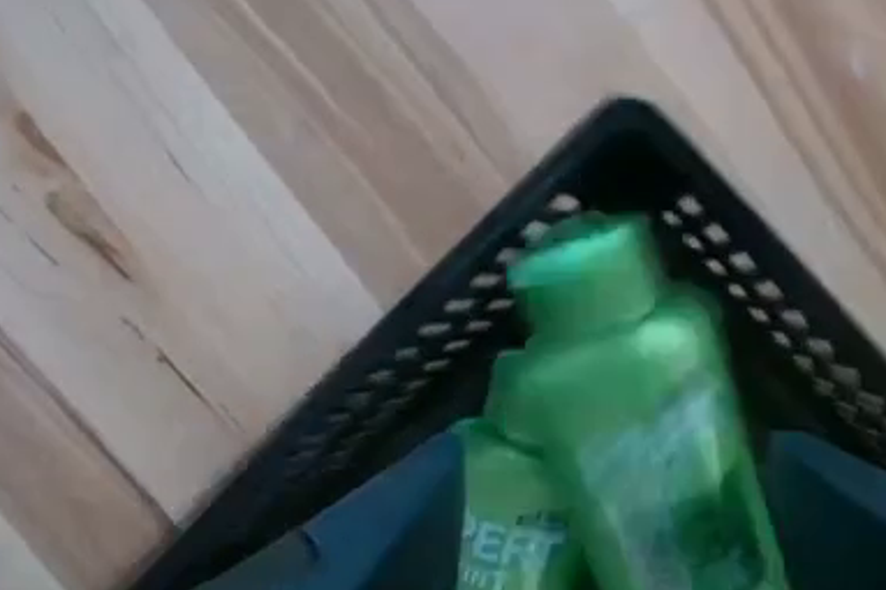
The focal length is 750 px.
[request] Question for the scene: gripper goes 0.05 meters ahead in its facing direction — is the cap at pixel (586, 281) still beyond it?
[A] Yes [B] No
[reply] [B]
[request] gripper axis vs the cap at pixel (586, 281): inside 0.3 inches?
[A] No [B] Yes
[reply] [A]
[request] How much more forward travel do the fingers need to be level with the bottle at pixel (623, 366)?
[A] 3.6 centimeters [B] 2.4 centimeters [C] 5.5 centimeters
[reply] [B]
